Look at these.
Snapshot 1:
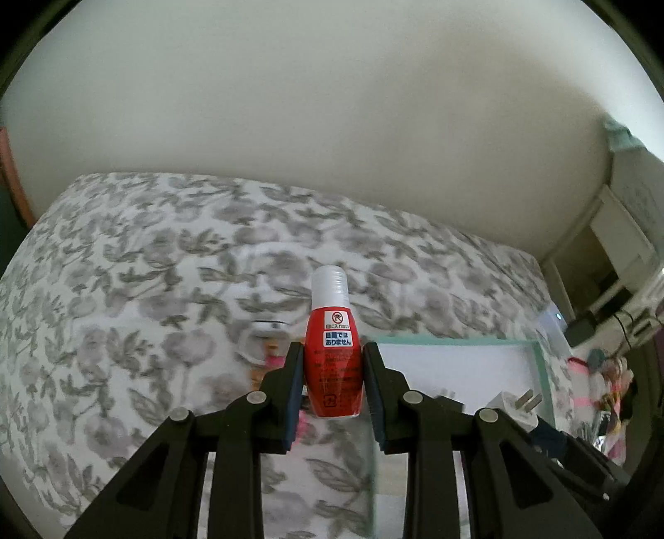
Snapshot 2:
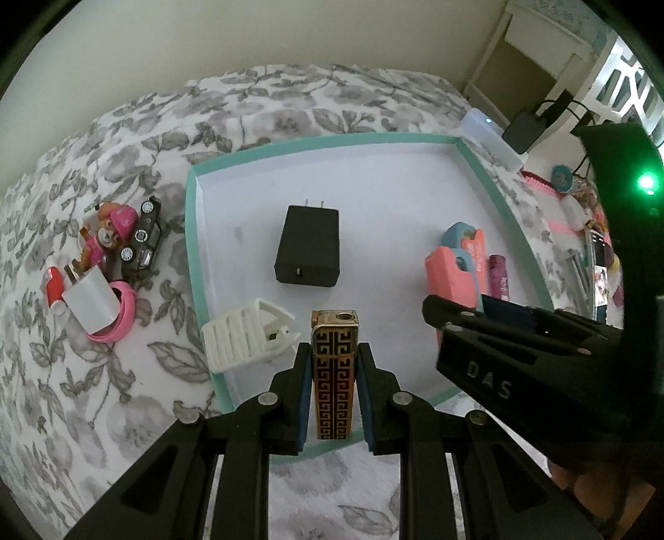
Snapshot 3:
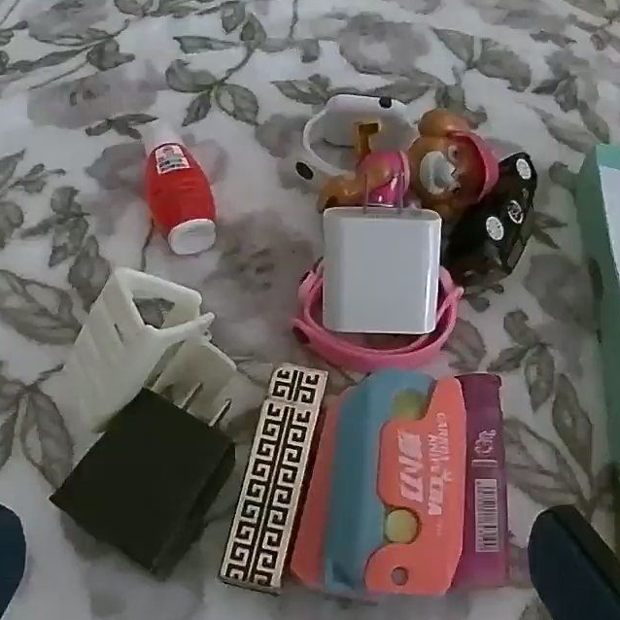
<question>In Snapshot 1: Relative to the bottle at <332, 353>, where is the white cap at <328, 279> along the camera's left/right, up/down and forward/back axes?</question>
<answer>0.2 centimetres to the left, 3.2 centimetres up and 1.7 centimetres forward</answer>
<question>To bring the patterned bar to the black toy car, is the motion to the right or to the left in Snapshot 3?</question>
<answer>Right</answer>
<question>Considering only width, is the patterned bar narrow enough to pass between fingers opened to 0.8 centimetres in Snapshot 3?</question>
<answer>Nope</answer>
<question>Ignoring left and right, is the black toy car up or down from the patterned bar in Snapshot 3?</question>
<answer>Up</answer>
